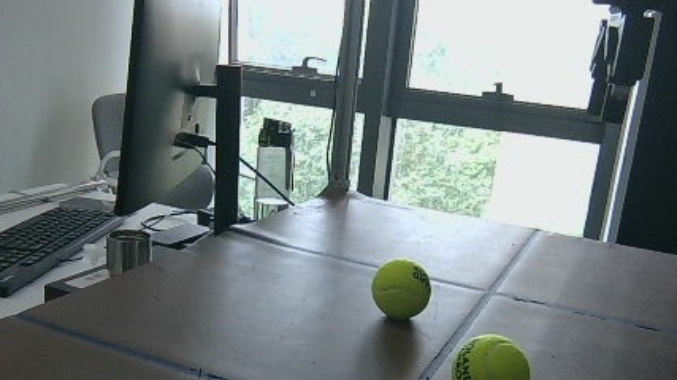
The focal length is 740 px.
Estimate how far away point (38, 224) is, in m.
1.326
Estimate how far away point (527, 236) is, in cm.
126.2
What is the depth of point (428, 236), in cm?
119.8
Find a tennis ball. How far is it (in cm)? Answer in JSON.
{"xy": [490, 371], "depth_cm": 61.5}
